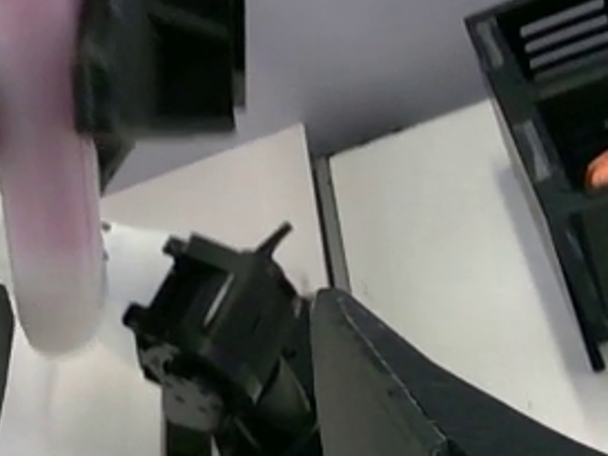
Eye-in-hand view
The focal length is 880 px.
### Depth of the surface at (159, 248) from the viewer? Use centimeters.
~46.9 cm

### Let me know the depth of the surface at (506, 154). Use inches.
~25.8 in

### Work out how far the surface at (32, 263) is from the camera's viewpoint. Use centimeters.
~13.6 cm

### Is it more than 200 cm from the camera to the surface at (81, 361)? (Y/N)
N

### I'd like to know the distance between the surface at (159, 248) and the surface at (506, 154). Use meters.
~0.297 m

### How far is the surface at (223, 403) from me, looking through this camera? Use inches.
~17.9 in

